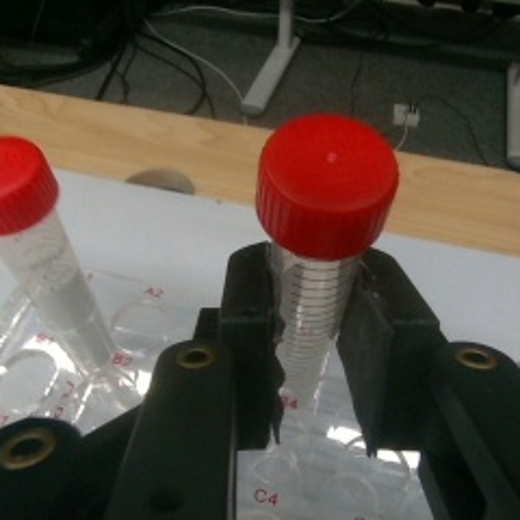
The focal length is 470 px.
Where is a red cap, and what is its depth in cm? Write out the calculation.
Position in the image: (328, 163)
Edges: (307, 257), (342, 118)
Size in the image = √((342 - 307)² + (257 - 118)²) = 143 px
Actual size ≈ 1.8 cm
Distance = focal length · actual size / size in the image = 470 · 1.8 / 143 = 5.9 cm
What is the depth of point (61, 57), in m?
1.49
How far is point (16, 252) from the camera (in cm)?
10.8
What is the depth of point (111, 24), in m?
1.48
